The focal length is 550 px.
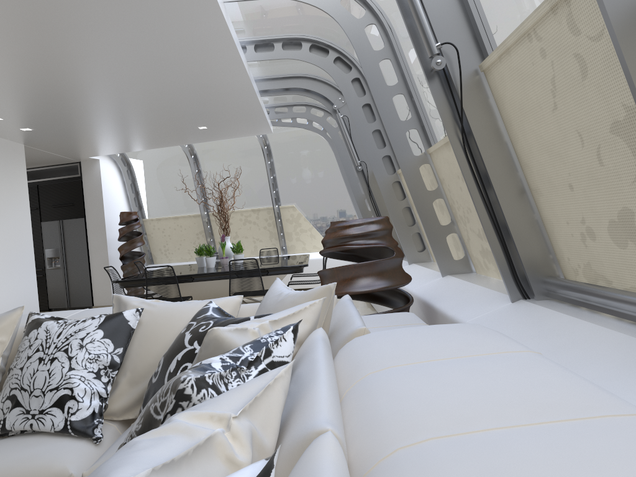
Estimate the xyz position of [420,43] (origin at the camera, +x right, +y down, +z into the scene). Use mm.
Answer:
(526, -1000, 2819)

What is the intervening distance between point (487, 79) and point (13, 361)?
2.49m

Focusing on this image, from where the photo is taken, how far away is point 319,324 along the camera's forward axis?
6.78 ft

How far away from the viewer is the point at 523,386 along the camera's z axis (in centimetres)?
104

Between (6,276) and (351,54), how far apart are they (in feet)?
18.9

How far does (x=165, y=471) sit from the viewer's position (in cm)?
70

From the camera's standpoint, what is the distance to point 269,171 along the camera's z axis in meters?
10.8

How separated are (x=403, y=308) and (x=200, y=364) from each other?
2443mm

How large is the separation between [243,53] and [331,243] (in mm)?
2834

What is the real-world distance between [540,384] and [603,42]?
48.2 inches

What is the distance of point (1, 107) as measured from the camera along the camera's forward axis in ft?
21.0

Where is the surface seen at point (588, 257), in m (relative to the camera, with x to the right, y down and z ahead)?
(1.18, 0.08, 2.39)

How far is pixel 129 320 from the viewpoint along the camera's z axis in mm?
2329

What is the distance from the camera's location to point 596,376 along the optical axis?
168cm

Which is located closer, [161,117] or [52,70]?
[52,70]

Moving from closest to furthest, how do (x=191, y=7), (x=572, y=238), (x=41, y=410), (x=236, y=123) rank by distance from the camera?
(x=41, y=410) < (x=572, y=238) < (x=191, y=7) < (x=236, y=123)

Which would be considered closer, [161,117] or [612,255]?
[612,255]

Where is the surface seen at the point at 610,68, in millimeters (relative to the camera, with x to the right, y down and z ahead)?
(927, -541, 1748)

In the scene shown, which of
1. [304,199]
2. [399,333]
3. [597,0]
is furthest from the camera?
[304,199]

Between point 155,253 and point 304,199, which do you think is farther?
point 155,253

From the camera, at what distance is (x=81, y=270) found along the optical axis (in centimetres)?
1085

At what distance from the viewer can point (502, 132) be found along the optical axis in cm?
274

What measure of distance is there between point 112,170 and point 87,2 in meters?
7.65
